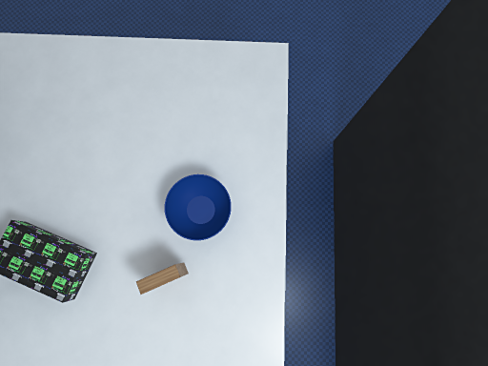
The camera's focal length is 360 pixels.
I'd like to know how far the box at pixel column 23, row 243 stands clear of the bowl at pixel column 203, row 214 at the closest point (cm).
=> 17.8 cm.
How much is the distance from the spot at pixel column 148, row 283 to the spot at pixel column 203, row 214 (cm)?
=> 19.8 cm.
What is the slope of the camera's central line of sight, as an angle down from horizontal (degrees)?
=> 79°.
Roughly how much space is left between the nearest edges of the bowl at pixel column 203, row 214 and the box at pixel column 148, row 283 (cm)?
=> 5.1 cm.
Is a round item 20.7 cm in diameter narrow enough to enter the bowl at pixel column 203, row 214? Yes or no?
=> No.
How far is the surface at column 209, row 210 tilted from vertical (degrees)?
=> 89°.
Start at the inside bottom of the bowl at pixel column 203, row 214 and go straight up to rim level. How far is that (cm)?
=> 5.7 cm.
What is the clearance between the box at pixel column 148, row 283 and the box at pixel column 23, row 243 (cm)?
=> 13.1 cm.
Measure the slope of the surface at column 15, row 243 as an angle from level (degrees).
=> 0°.
